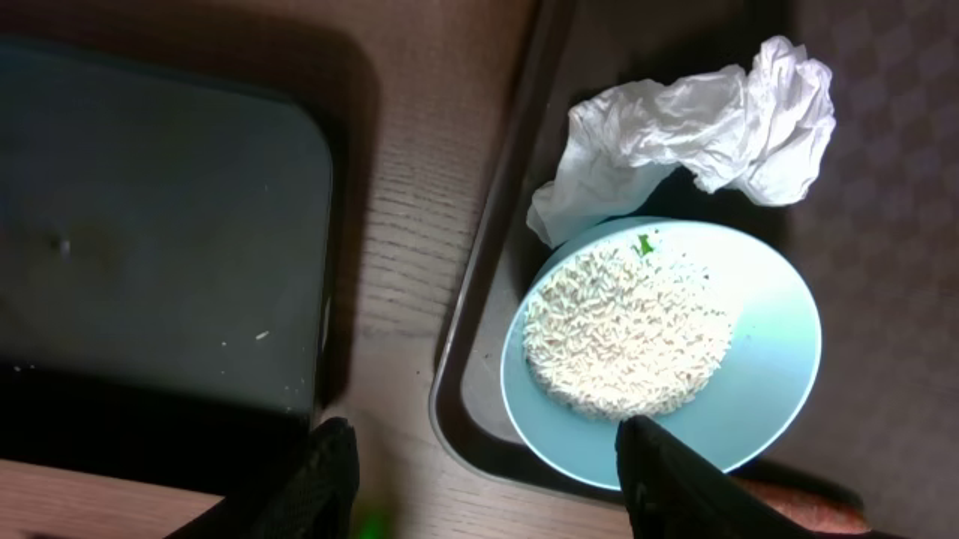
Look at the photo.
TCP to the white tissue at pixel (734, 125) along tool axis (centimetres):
9
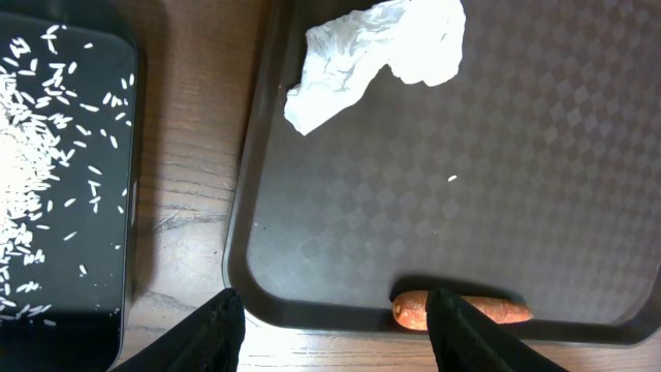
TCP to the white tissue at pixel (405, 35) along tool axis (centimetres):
12
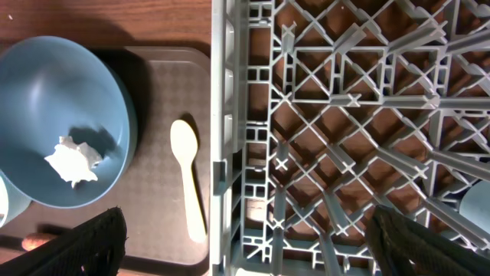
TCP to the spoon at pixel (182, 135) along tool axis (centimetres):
20
